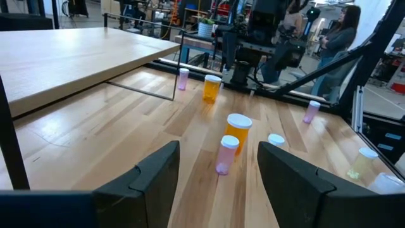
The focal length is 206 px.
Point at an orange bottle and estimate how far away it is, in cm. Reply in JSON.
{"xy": [238, 132], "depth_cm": 34.4}
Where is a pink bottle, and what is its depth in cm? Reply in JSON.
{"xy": [227, 154], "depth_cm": 31.2}
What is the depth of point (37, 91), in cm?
16.1
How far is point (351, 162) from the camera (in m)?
0.438
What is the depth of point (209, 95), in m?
0.579
